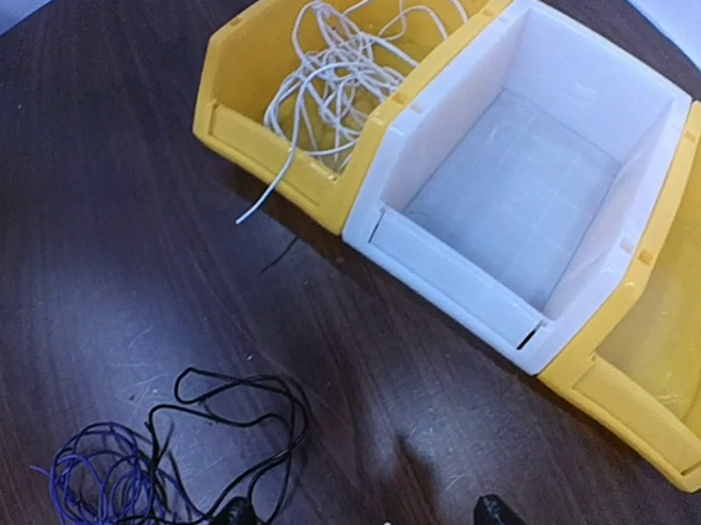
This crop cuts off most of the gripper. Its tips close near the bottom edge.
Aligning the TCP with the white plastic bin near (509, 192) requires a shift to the right.
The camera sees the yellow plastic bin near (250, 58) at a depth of 0.232 meters.
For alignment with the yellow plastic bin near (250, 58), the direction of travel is left.
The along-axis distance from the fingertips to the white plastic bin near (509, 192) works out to 0.193 meters.
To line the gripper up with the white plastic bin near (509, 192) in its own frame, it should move 0.091 meters right and 0.040 meters up.
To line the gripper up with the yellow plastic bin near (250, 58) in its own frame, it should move 0.067 meters left and 0.121 meters up.
